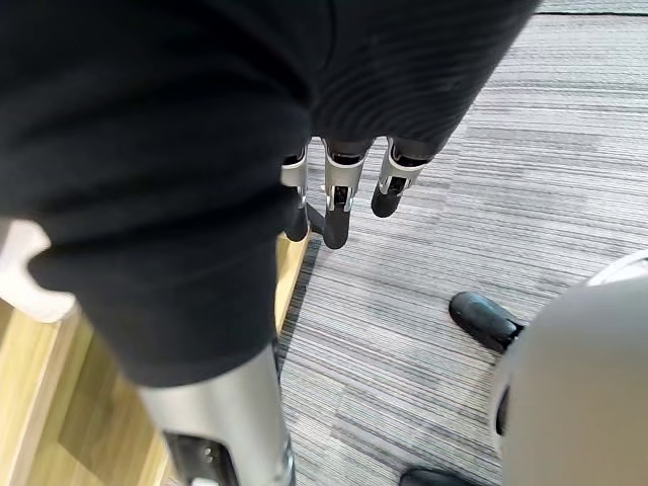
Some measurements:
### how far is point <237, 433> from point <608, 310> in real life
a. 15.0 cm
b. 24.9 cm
b.

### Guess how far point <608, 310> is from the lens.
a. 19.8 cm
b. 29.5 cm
a.

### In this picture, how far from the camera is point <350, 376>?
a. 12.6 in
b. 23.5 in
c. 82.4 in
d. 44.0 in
b.

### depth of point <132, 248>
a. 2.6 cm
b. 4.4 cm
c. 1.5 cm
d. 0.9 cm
b.

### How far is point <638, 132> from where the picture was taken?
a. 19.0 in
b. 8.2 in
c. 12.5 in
a.

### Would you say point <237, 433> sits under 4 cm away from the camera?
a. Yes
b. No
b.

